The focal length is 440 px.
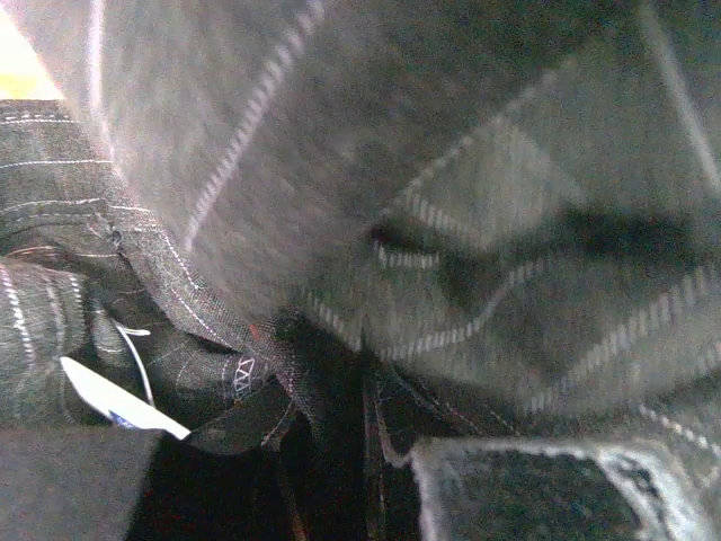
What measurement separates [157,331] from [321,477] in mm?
107

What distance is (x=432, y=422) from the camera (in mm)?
80

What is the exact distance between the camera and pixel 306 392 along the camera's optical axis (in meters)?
0.097

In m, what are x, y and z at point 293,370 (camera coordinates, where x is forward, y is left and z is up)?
(0.097, 0.016, -0.021)

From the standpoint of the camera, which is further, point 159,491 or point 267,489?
point 267,489

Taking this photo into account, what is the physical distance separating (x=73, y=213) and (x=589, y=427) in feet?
0.674

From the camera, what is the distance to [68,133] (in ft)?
0.577

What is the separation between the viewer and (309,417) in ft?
0.314

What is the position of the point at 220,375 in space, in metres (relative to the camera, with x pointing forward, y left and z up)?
(0.163, 0.055, -0.038)

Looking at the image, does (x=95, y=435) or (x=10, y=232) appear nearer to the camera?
(x=95, y=435)

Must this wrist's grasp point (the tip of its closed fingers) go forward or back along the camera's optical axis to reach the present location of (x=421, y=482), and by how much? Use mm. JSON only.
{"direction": "back", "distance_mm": 111}

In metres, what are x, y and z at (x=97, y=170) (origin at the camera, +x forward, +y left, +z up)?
(0.178, 0.111, 0.043)

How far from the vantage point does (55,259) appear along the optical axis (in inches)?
7.04

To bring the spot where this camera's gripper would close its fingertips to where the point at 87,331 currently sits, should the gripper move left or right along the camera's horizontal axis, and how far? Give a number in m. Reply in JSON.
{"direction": "left", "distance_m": 0.101}

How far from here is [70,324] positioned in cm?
16.3

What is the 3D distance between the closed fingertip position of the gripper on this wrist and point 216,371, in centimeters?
5.2

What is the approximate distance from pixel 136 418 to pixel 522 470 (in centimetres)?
16.1

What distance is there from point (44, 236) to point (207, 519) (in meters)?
0.184

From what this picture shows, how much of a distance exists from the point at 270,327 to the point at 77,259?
0.131 meters

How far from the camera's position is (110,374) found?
164 millimetres

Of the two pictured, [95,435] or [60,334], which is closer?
[95,435]

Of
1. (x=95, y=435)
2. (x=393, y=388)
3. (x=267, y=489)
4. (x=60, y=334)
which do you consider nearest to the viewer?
(x=95, y=435)

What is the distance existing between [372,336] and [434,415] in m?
0.037

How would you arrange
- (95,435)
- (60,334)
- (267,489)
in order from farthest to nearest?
(60,334)
(267,489)
(95,435)

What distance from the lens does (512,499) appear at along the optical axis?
0.030 meters

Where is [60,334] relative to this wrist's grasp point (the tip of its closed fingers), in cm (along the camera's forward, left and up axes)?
(1.2, 10.5, 0.3)

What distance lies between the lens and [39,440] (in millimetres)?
33
